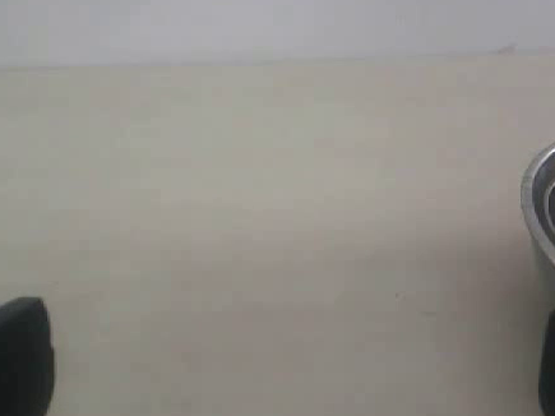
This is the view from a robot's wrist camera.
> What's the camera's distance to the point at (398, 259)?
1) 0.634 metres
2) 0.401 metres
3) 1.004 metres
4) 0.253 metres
2
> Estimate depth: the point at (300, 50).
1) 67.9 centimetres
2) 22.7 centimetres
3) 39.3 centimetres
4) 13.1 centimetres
1
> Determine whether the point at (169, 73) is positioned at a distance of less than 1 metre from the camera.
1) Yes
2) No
1
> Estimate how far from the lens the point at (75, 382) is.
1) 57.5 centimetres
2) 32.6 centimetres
2
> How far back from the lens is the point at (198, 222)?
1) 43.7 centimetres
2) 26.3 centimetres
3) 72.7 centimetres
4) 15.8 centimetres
1
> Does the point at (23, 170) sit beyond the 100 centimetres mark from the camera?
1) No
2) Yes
1
